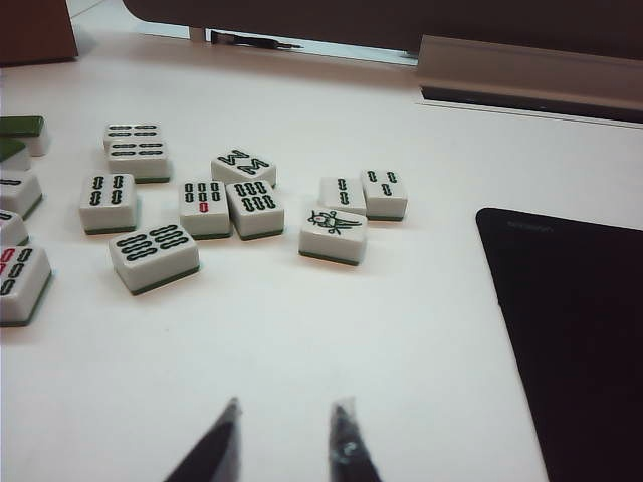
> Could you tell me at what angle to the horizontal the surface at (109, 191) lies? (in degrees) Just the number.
1
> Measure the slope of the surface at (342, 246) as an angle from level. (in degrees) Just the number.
83
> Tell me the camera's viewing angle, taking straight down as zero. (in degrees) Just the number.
52
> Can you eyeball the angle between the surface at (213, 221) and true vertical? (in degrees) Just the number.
3
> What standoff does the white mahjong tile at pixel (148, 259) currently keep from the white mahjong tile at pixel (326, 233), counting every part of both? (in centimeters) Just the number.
6.8
